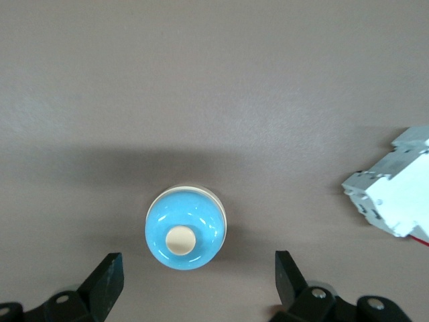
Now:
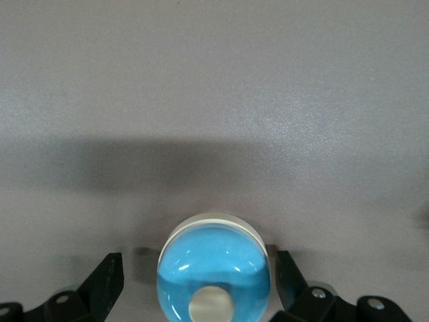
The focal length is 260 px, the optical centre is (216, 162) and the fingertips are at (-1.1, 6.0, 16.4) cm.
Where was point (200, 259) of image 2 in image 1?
[175, 211]
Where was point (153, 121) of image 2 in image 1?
[146, 128]
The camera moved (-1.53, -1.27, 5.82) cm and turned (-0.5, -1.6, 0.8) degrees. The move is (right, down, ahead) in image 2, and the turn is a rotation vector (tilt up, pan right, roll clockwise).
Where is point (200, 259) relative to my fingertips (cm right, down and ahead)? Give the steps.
In image 1: (175, 211)
Lens distortion: small
Corrected for the turn = (175, 211) rotated by (0.5, 1.6, -0.8) degrees = (183, 209)
Disparity in y = 209 - 259 = -50 px
Pixels from centre = 209 - 162 = 47 px
Depth = (focal length × move down - pixels from centre × move ahead) / disparity = (260 × (-1.27) - 47 × 5.82) / (-50) = (-330.2 - 273.54) / (-50) = -603.74 / (-50) = 12.1 cm
Right of the camera = (x - centre x) × depth / focal length = (200 - 216) × 12.1 / 260 = -0.7 cm
Down from the camera = (y - centre y) × depth / focal length = (259 - 162) × 12.1 / 260 = 4.5 cm
From the fingertips = (right, down, depth) - fingertips = (-0.7, 4.5, 12.1) - (-1.1, 6.0, 16.4) = (0.4, -1.5, -4.3) cm
Between the fingers? no
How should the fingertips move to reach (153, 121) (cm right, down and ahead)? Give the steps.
In image 1: (146, 128)
Lens distortion: small
Corrected for the turn = (146, 128) rotated by (0.5, 1.6, -0.8) degrees = (153, 127)
Disparity in y = 127 - 121 = 6 px, too small to triangulate
Depth by eye ≈ 14.7 cm
Right of the camera = (x - centre x) × depth / focal length = (153 - 216) × 14.7 / 260 = -3.6 cm
Down from the camera = (y - centre y) × depth / focal length = (121 - 162) × 14.7 / 260 = -2.3 cm
From the fingertips = (right, down, depth) - fingertips = (-3.6, -2.3, 14.7) - (-1.1, 6.0, 16.4) = (-2.5, -8.3, -1.7) cm
Between the fingers? no
